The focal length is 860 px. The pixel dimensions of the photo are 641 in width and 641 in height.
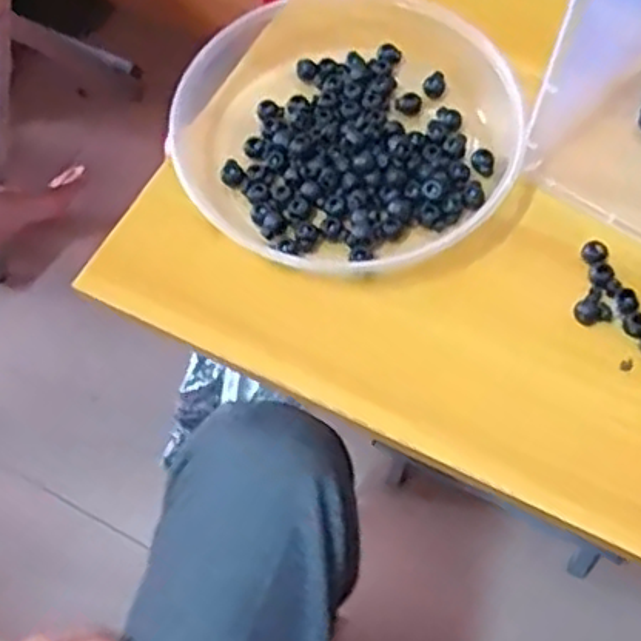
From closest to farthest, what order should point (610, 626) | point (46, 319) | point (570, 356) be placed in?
1. point (570, 356)
2. point (610, 626)
3. point (46, 319)

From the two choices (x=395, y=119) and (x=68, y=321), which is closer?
(x=395, y=119)

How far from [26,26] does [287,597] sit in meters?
0.931

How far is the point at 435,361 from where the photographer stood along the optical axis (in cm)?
56.0

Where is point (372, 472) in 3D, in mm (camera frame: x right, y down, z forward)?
(58, 170, 960)

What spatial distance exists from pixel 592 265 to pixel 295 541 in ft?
0.834

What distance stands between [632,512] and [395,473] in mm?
483

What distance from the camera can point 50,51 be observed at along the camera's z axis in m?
1.201

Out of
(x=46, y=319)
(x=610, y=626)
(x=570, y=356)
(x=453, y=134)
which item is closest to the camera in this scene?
(x=570, y=356)

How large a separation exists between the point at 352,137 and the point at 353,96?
0.155 ft

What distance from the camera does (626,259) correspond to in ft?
1.789

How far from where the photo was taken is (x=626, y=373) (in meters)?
0.520

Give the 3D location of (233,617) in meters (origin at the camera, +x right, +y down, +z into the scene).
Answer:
(-0.052, 0.177, 0.512)

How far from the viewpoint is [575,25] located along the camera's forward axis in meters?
0.490

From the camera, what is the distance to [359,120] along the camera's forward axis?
594 mm

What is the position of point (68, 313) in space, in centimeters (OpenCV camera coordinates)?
(-34.6, -0.9, 119.2)

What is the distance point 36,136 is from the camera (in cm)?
125.9

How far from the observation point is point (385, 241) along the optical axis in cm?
55.5

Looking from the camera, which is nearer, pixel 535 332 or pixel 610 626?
pixel 535 332

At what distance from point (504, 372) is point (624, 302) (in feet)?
0.280

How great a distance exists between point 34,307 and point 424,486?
0.587 meters

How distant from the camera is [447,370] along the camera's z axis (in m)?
0.558

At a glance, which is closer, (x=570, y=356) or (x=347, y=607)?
(x=570, y=356)
